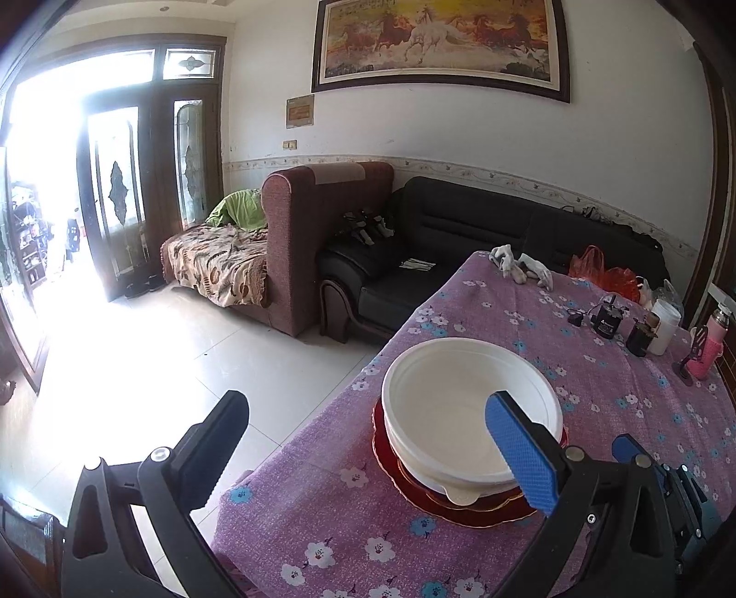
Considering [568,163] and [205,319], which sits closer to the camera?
[568,163]

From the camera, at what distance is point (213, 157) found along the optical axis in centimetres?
244.4

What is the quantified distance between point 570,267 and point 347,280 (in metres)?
1.12

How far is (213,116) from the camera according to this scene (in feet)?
7.20

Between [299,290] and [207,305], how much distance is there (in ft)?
3.05

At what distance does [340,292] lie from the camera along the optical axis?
4.731 ft

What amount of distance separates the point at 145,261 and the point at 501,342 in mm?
3022

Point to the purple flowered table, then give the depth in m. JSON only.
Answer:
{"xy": [598, 382], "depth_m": 0.334}

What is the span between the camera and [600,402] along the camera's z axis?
0.982 ft

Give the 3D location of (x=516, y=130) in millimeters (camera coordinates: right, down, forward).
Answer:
(919, -1105, 1308)

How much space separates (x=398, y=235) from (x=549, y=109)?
4.306ft

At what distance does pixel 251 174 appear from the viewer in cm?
252.0

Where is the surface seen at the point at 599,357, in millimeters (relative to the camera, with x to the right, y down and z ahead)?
(429, 88, 388)

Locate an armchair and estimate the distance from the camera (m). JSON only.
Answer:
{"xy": [322, 230], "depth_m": 1.363}

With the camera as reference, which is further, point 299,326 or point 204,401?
point 299,326

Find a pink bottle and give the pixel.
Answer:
[709,359]

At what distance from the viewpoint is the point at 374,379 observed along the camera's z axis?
13.60 inches

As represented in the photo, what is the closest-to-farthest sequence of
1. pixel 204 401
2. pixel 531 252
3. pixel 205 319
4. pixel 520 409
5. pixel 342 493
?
pixel 520 409 < pixel 342 493 < pixel 204 401 < pixel 531 252 < pixel 205 319

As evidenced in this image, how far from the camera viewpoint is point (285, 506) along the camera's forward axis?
0.19 metres

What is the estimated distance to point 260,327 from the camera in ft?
5.45
